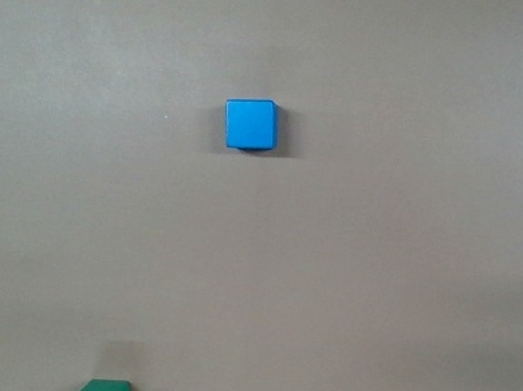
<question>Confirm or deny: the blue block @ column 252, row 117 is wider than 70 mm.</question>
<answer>no</answer>
